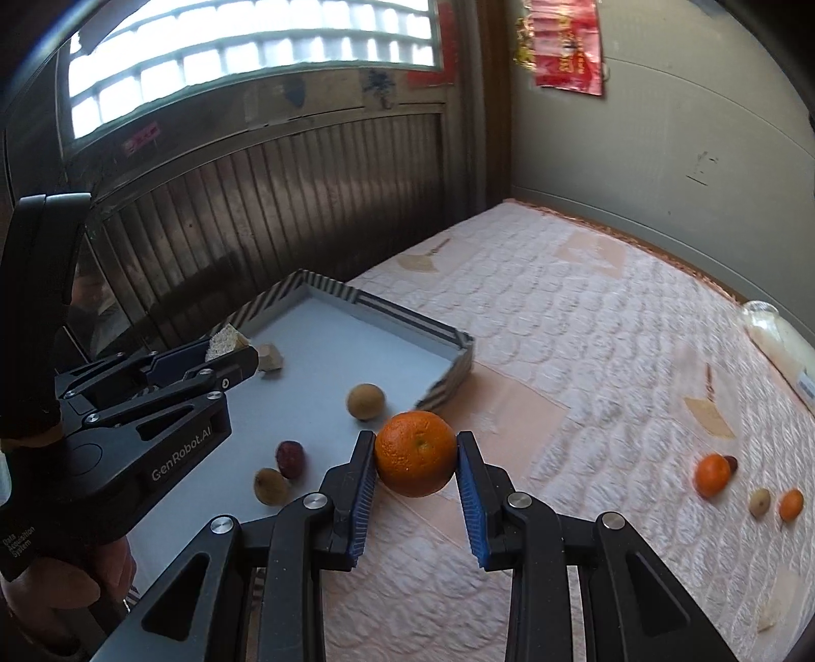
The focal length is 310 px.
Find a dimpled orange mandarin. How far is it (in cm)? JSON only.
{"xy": [415, 452], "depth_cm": 10.2}
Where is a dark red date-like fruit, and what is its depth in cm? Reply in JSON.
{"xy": [290, 458], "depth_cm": 19.4}
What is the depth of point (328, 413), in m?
0.238
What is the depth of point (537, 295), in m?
0.329
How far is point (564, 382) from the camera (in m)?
0.242
